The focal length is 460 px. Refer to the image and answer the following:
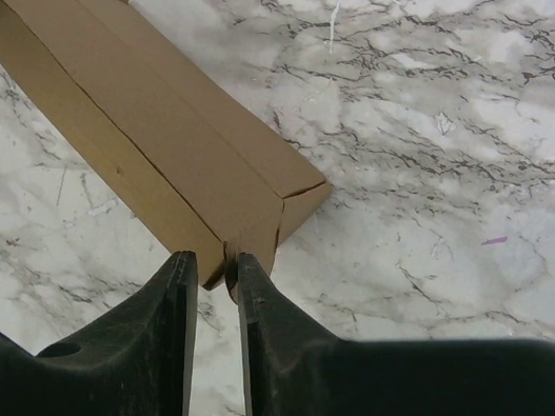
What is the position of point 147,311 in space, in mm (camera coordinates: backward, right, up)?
(-91, -27, -21)

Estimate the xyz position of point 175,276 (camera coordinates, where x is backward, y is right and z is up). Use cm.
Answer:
(-11.5, -2.6, -1.7)

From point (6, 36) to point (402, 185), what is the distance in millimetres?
212

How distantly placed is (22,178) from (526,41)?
0.33m

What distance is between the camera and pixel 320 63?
261 millimetres

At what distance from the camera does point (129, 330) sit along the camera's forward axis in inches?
3.20

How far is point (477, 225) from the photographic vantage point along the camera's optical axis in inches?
9.71

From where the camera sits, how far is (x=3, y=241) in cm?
33.9

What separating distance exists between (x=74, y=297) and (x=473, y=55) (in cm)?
29.9

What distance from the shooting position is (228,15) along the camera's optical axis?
273 millimetres

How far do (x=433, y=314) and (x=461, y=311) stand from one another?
0.01 metres

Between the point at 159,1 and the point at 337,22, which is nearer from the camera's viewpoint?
the point at 337,22

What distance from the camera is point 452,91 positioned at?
244mm

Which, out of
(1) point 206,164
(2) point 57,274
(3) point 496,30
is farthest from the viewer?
(2) point 57,274

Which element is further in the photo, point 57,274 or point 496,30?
point 57,274

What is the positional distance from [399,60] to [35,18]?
0.18 metres

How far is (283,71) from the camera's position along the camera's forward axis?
26.7 cm

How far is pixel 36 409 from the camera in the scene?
37 millimetres

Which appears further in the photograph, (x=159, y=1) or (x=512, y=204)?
(x=159, y=1)

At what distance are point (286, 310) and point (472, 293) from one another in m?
0.18

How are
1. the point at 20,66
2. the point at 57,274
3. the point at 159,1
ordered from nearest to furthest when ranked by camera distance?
the point at 20,66
the point at 159,1
the point at 57,274

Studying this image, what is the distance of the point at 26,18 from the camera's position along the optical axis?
161 millimetres

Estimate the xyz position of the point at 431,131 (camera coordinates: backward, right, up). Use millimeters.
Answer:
(-248, 80, 41)
